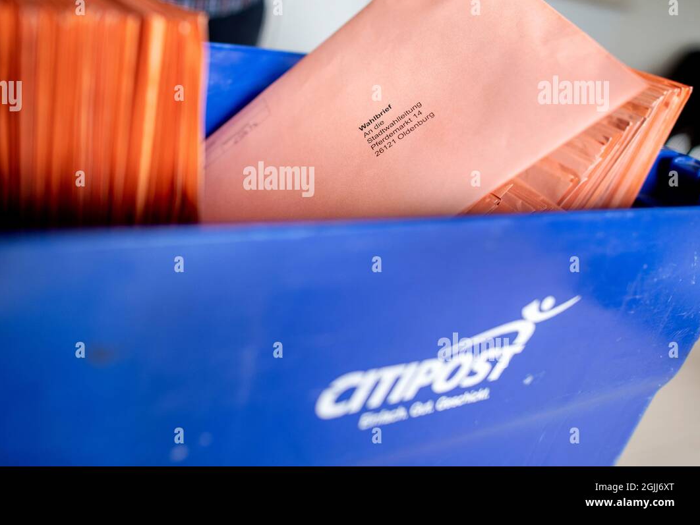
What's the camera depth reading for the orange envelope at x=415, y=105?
Its depth is about 0.438 m.
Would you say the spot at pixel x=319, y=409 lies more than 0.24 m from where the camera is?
Yes.
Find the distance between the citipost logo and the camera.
Depth: 0.406 m.
